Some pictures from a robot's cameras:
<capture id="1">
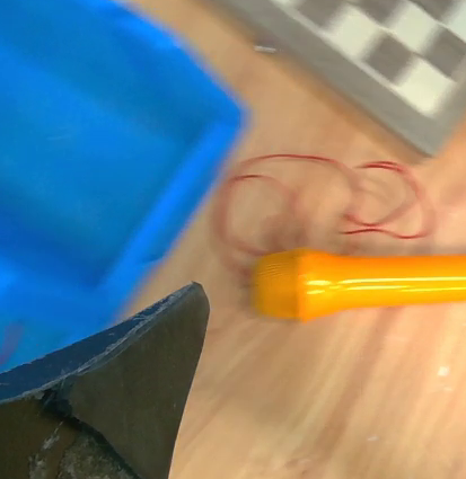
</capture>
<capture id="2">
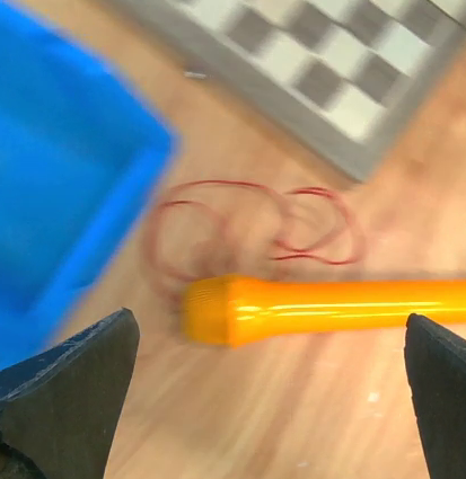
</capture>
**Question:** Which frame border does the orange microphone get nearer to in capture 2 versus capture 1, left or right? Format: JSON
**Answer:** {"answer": "left"}

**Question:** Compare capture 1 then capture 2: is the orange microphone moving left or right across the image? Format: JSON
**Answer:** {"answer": "left"}

